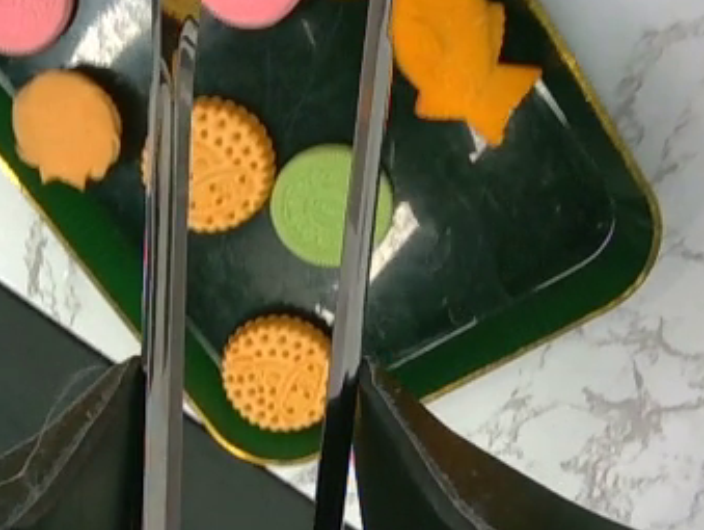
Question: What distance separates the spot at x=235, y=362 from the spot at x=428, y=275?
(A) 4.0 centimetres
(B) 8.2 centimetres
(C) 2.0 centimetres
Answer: B

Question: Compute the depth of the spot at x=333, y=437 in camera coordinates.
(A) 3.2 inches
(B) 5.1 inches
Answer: B

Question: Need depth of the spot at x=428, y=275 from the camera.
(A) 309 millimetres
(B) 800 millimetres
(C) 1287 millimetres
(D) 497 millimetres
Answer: A

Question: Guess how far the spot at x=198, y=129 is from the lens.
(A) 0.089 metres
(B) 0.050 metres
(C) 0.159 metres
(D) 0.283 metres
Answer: D

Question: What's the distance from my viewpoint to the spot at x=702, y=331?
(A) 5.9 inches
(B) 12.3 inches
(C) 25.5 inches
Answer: B

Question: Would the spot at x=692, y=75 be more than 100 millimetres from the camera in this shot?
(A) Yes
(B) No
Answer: A

